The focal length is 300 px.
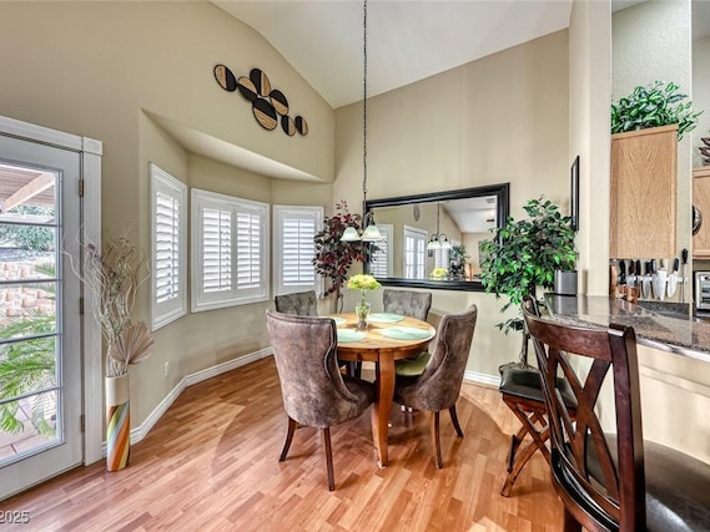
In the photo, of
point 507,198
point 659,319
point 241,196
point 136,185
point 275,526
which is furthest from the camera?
point 241,196

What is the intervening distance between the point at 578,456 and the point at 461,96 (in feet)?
12.2

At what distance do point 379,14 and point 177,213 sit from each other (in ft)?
9.22

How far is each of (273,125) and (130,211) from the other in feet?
6.22

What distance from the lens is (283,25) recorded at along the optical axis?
3.20 m

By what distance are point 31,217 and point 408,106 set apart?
3774 mm

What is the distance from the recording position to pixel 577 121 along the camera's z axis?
2432 millimetres

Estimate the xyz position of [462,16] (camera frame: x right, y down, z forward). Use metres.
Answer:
(1.03, -2.39, 2.88)

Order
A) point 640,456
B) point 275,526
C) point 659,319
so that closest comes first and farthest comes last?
1. point 640,456
2. point 659,319
3. point 275,526

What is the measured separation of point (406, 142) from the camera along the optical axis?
392cm

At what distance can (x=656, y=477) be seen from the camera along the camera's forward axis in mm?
831

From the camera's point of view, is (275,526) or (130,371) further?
(130,371)

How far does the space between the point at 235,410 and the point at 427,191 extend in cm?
317

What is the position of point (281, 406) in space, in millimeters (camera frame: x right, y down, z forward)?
(-696, 1338, 2876)

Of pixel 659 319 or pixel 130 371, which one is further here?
pixel 130 371

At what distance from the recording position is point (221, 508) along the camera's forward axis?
171cm

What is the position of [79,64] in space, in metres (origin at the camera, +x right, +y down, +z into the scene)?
(-1.79, -1.31, 1.98)

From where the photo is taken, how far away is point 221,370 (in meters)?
3.65

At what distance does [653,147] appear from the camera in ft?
6.10

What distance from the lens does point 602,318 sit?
128cm

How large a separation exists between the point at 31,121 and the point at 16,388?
5.20 ft

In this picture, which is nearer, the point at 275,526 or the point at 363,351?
the point at 275,526

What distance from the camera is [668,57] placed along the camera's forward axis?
7.63ft
